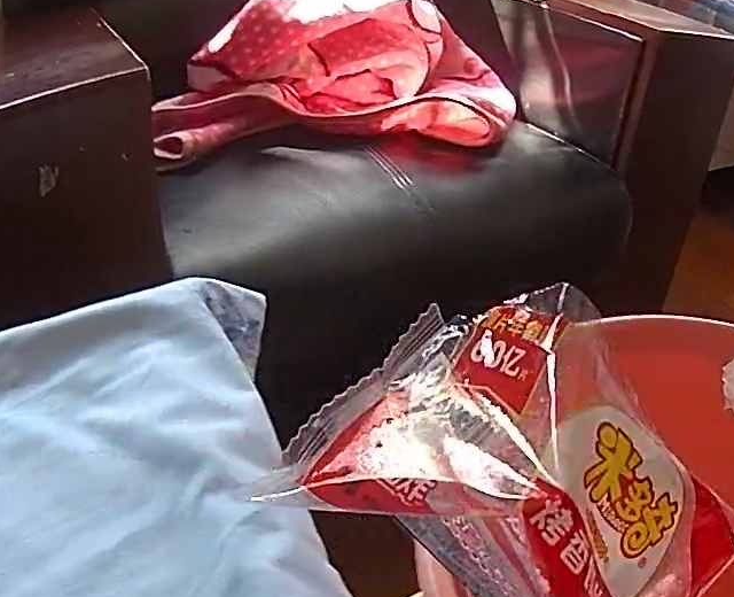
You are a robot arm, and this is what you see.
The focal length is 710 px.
Operator: Guess how far the point at (697, 441) is from the lens. No need to be exact.
Robot: From the lens, the point at (697, 441) is about 288 mm away.
Operator: How much farther away does the point at (404, 225) sit than the point at (102, 392)? No need to be exact.
Robot: The range offset of the point at (404, 225) beyond the point at (102, 392) is 413 mm.
Operator: Find which of the point at (446, 161) and the point at (271, 248) lies farther from the camera.
Robot: Of the point at (446, 161) and the point at (271, 248), the camera is farther from the point at (446, 161).
Operator: In this picture, how far from the camera is the point at (493, 525)? No need to be exact.
Robot: From where the picture was taken, the point at (493, 525) is about 116 mm away.
